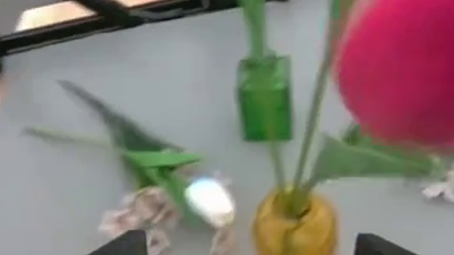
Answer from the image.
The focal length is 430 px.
Would `dist(the green vase at [263, 94]) < dist(the yellow vase at [293, 242])` evaluate to true, with dist measured from the camera? -> No.
For a time-of-flight sensor at the lens, would the green vase at [263, 94] or the yellow vase at [293, 242] return its echo earlier? Answer the green vase at [263, 94] or the yellow vase at [293, 242]. -> The yellow vase.
Using top-left origin pixel coordinates, which of the green vase at [263, 94] or the yellow vase at [293, 242] has the maximum vertical coordinate? -> The yellow vase.
